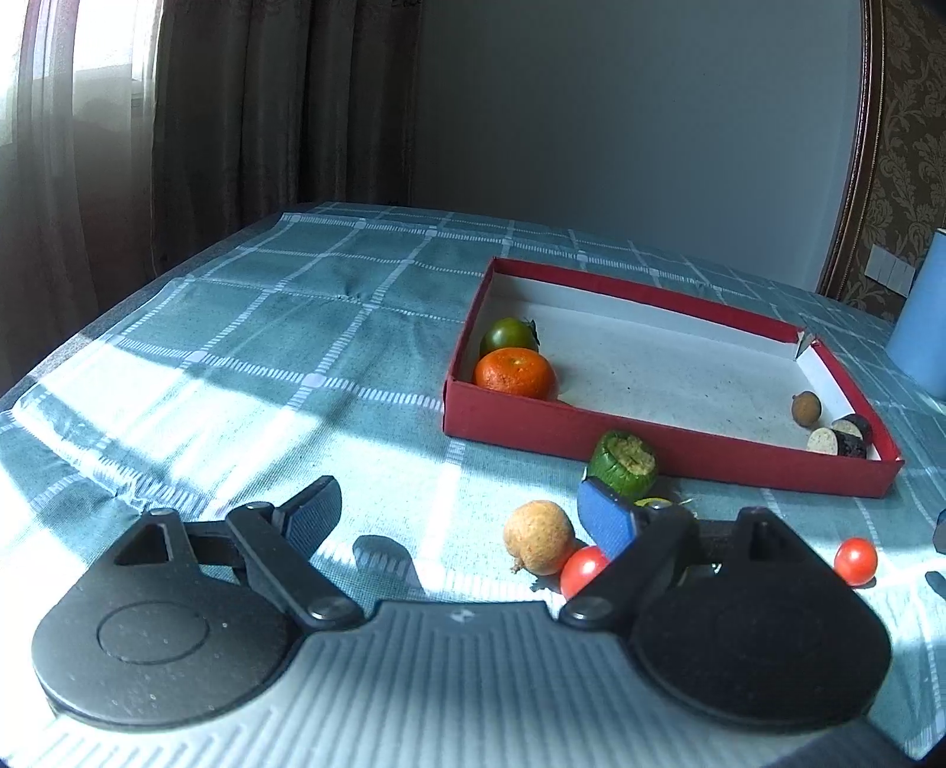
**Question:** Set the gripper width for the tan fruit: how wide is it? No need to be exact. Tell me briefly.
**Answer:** Somewhere near 26 millimeters.

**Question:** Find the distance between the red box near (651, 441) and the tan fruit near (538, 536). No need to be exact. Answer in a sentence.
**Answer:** It's about 83 millimeters.

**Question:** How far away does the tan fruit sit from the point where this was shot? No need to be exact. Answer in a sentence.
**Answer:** It's about 148 millimeters away.

